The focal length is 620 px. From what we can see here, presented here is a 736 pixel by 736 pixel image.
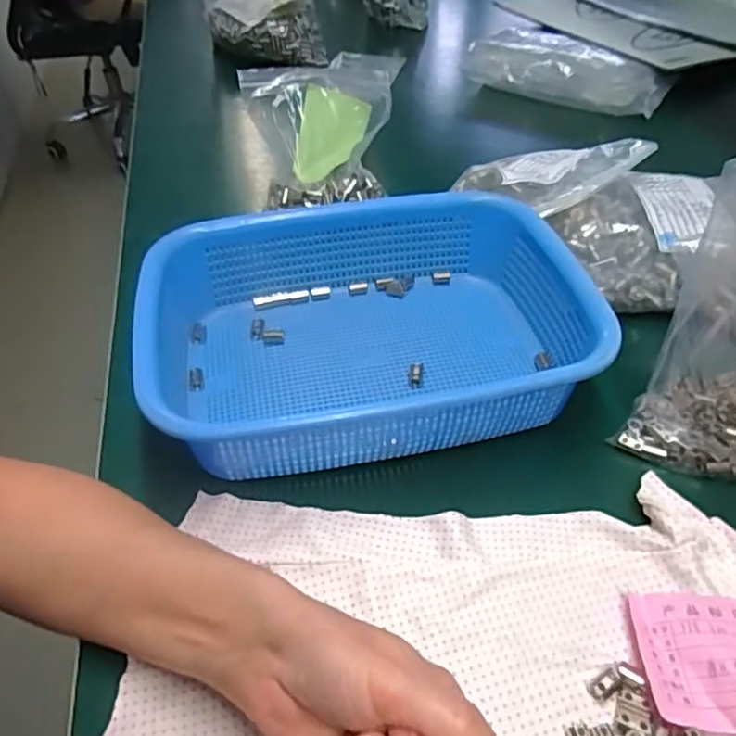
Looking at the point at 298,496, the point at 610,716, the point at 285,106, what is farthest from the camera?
the point at 285,106

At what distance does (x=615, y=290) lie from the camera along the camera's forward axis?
1.559 ft

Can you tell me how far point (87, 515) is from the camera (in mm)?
308

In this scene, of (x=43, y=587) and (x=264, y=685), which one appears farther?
(x=43, y=587)

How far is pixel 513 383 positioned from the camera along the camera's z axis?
34.0 cm

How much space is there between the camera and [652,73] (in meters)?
0.758

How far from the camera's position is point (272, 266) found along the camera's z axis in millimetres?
486

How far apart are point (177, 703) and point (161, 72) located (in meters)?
0.880

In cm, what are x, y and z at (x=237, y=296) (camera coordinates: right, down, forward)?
(-10.3, -5.7, 49.2)

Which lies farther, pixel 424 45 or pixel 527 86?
pixel 424 45

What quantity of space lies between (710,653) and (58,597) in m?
0.310

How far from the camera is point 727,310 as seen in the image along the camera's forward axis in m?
0.460

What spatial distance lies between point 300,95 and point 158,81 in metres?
0.412

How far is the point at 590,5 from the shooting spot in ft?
3.245

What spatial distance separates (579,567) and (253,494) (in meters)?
0.192

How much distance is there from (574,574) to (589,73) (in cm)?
65.6

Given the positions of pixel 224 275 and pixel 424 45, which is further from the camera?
pixel 424 45

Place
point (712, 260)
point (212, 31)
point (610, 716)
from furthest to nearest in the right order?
point (212, 31), point (712, 260), point (610, 716)

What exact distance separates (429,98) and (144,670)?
78.1cm

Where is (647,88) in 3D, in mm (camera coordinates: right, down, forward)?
(339, -339, 752)

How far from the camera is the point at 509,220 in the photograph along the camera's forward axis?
47.8cm

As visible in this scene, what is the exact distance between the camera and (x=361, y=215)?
47.9cm

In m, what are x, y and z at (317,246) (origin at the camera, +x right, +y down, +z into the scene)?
(-0.040, -0.096, 0.486)
